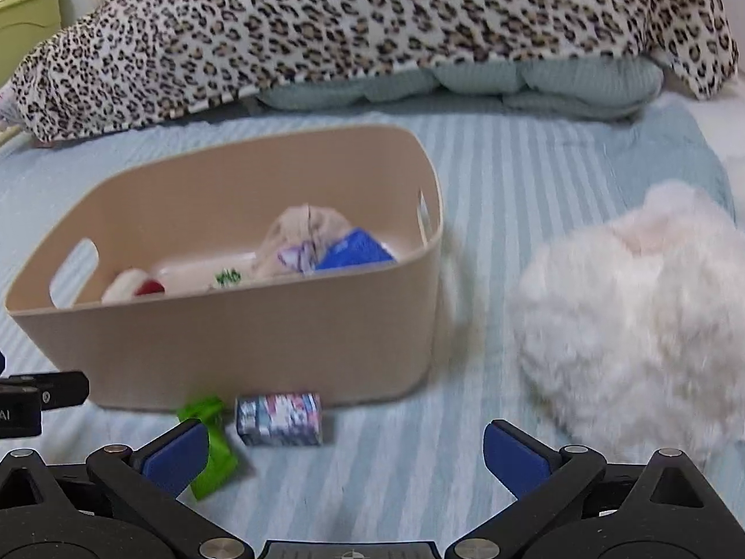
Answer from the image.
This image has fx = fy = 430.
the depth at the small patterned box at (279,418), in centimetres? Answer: Somewhere near 24.8 cm.
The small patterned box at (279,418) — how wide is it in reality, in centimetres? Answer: 3.2 cm
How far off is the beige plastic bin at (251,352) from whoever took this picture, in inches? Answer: About 9.0 in from the camera.
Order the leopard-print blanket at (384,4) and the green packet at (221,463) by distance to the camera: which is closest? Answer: I'd say the green packet.
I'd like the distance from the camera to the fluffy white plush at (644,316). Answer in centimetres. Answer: 18.3 cm from the camera.
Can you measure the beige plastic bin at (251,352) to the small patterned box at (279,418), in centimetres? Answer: Best guess: 4.6 cm.
